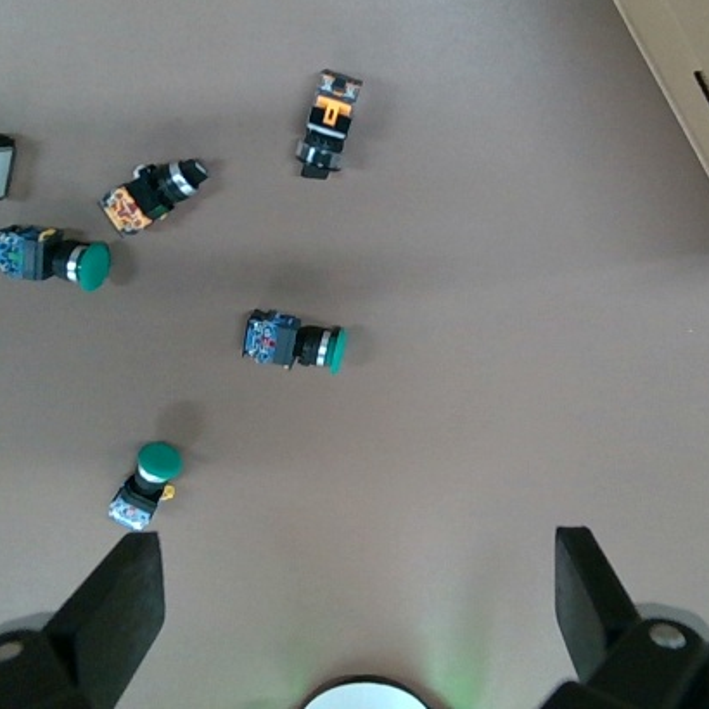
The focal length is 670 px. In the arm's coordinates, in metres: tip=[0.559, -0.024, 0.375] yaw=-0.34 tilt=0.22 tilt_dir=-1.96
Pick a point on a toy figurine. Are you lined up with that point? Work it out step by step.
Toy figurine: at (336, 95)
Where the gripper would land: (390, 212)
Offset right in the picture ≈ -0.035 m
Offset up in the picture ≈ 0.090 m
Picture right, in the arm's axes = (cos(yaw), sin(yaw)) = (cos(-0.34), sin(-0.34)) = (0.943, -0.333)
Picture up, in the arm's axes = (-sin(yaw), cos(yaw)) = (0.333, 0.943)
Move = offset right × picture right + offset up × picture up = -0.035 × (0.943, -0.333) + 0.090 × (0.333, 0.943) = (-0.003, 0.097) m
Goal = tip + move = (0.559, -0.024) + (-0.003, 0.097) = (0.556, 0.073) m
Distance to move = √((-0.003)² + 0.097²) = 0.097 m
Lined up (within 0.02 m)? 0.097 ≥ 0.02, so no
